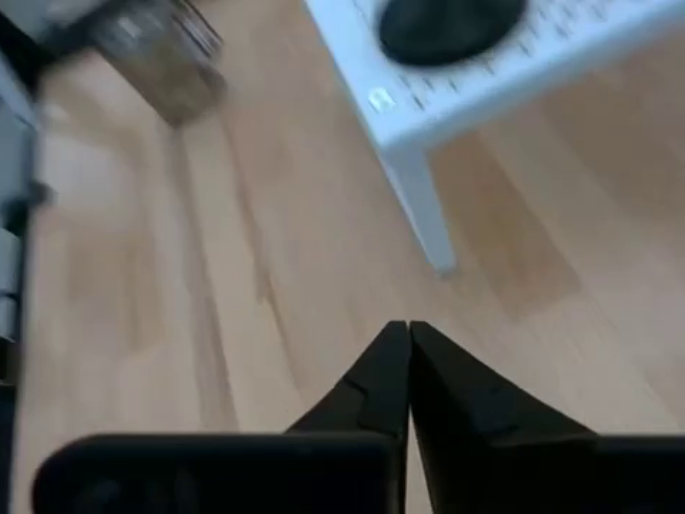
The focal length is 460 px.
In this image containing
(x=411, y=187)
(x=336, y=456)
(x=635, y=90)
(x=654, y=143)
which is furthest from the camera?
(x=635, y=90)

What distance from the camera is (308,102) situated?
1.399ft

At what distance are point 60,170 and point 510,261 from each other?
47.9cm

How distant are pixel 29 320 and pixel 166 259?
5.64 inches

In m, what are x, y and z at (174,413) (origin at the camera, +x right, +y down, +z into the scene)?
(-0.117, 0.109, 0.325)

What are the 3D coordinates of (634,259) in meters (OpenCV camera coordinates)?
(0.172, 0.001, 0.266)

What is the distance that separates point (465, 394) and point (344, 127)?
0.354m

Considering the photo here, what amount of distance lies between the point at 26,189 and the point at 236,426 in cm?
38.2

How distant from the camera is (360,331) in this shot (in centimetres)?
30.6

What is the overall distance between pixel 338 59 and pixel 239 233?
0.633 feet

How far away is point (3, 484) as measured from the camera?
13.64 inches

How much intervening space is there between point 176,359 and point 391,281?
17.0 cm

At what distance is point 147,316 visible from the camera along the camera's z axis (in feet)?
1.228

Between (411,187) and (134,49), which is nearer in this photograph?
(411,187)

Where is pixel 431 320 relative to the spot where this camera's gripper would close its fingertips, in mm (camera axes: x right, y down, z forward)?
(42, 21, 184)

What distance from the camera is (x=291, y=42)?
0.478 m

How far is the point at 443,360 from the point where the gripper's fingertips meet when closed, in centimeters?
2.7

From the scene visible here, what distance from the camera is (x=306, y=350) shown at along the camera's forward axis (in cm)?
31.4

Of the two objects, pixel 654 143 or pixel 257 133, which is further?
pixel 257 133

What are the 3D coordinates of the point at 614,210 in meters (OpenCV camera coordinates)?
(0.171, -0.029, 0.284)

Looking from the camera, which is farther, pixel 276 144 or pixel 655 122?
pixel 276 144

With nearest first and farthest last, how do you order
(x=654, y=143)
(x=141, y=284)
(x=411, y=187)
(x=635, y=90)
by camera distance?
1. (x=411, y=187)
2. (x=654, y=143)
3. (x=635, y=90)
4. (x=141, y=284)

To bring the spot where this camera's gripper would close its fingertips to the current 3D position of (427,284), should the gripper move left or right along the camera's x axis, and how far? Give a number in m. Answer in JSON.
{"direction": "right", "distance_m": 0.042}

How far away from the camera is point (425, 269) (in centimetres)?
30.9

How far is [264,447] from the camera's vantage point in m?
0.035

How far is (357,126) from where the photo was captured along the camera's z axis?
1.286ft

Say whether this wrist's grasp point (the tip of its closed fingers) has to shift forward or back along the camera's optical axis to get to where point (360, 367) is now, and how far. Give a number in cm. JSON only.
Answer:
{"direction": "back", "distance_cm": 2.9}
